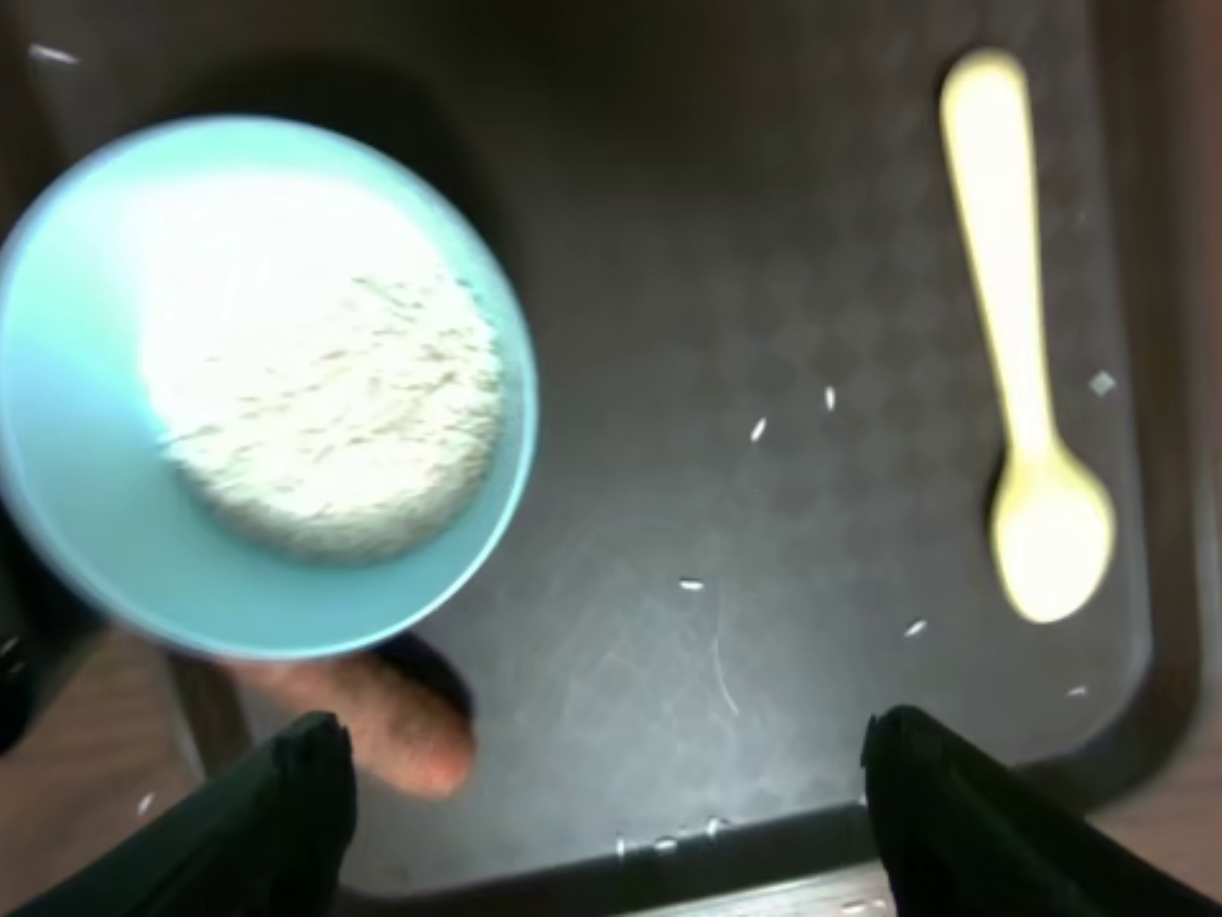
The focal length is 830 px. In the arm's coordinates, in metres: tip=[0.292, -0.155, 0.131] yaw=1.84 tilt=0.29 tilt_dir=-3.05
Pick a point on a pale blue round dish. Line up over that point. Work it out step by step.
Pale blue round dish: pixel (123, 533)
Spot straight below the gripper: (573, 493)
Error right in the image ≈ -0.109 m
Error up in the image ≈ -0.003 m
Image right, in the arm's axes = (cos(yaw), sin(yaw)) = (cos(1.84), sin(1.84)) = (-0.266, 0.964)
Image up, in the arm's axes = (-sin(yaw), cos(yaw)) = (-0.964, -0.266)
Move = error right × image right + error up × image up = -0.109 × (-0.266, 0.964) + (-0.003) × (-0.964, -0.266) = (0.032, -0.104) m
Goal = tip + move = (0.292, -0.155) + (0.032, -0.104) = (0.324, -0.259) m
Distance to move = √(0.032² + (-0.104)²) = 0.109 m
Lined up before moving (within 0.02 m)? 0.109 ≥ 0.02, so no
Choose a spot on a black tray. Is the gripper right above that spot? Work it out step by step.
Black tray: pixel (683, 149)
Spot straight below the gripper: (573, 493)
Error right in the image ≈ 0.029 m
Error up in the image ≈ 0.094 m
Image right, in the arm's axes = (cos(yaw), sin(yaw)) = (cos(1.84), sin(1.84)) = (-0.266, 0.964)
Image up, in the arm's axes = (-sin(yaw), cos(yaw)) = (-0.964, -0.266)
Move = error right × image right + error up × image up = 0.029 × (-0.266, 0.964) + 0.094 × (-0.964, -0.266) = (-0.098, 0.003) m
Goal = tip + move = (0.292, -0.155) + (-0.098, 0.003) = (0.194, -0.152) m
Distance to move = √((-0.098)² + 0.003²) = 0.098 m
Lined up (within 0.02 m)? 0.098 ≥ 0.02, so no
